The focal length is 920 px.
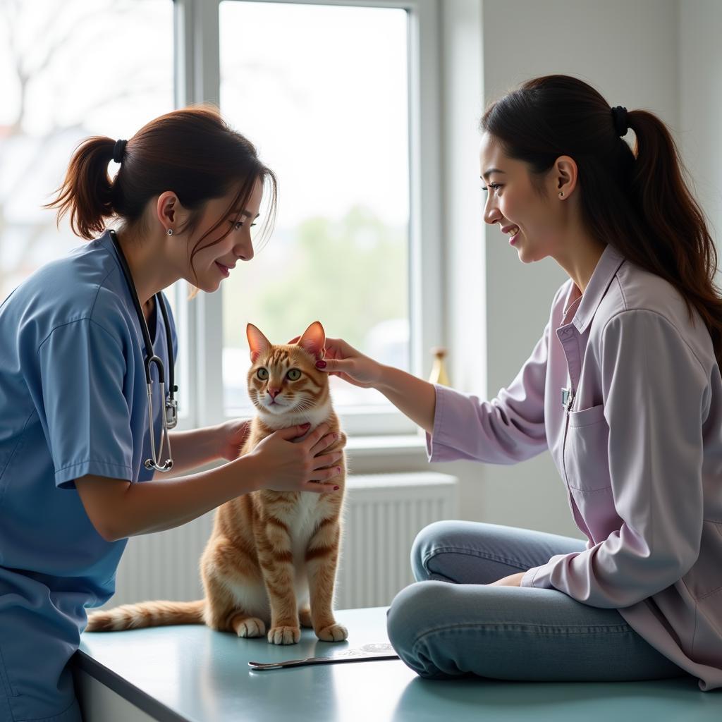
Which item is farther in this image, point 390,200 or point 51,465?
point 390,200

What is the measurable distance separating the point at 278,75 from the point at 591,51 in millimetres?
1123

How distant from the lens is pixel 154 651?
5.75 feet

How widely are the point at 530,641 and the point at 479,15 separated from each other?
2318mm

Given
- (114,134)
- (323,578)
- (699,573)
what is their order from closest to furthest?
(699,573) → (323,578) → (114,134)

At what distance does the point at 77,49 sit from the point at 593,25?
1794 millimetres

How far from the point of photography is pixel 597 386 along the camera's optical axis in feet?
5.16

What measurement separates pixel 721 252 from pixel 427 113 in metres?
1.17

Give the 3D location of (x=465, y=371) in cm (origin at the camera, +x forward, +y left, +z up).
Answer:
(334, -38, -4)

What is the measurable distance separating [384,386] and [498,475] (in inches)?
51.8

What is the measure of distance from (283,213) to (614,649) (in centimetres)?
227

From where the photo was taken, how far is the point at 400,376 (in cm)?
206

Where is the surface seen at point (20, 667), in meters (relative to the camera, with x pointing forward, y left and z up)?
(1.52, 0.56, -0.50)

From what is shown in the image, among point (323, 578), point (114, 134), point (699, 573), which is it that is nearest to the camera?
point (699, 573)

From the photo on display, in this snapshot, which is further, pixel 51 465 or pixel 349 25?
pixel 349 25

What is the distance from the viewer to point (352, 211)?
11.4 ft

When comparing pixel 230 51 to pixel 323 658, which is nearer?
pixel 323 658

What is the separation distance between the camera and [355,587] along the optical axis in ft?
10.1

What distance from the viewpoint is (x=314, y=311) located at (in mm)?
3432

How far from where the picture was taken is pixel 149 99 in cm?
321

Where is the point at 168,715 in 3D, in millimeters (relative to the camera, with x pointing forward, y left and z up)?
(1437, 300, -550)

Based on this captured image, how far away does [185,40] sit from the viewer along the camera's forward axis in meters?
3.19

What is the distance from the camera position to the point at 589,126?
1.68 m
